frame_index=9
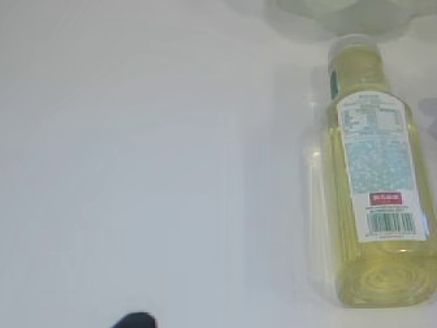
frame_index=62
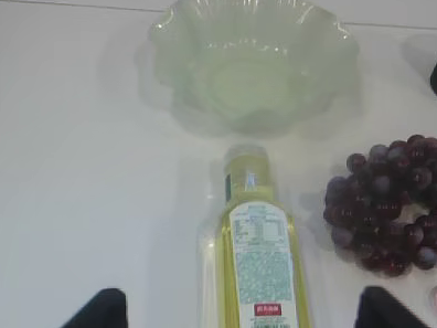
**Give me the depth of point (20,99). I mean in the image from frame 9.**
Looks like 51.7 cm.

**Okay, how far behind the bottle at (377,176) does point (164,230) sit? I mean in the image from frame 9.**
By about 6.3 cm.

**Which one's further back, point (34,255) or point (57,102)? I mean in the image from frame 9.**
Looks like point (57,102).

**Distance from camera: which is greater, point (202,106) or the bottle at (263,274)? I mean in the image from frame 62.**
point (202,106)

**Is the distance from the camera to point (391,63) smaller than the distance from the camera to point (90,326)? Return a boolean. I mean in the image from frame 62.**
false

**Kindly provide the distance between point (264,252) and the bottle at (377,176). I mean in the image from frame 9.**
I'd say 9.2 cm.

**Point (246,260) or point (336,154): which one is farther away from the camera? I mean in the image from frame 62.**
Point (336,154).

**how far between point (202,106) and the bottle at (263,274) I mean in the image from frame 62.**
About 23.9 cm, straight-line.

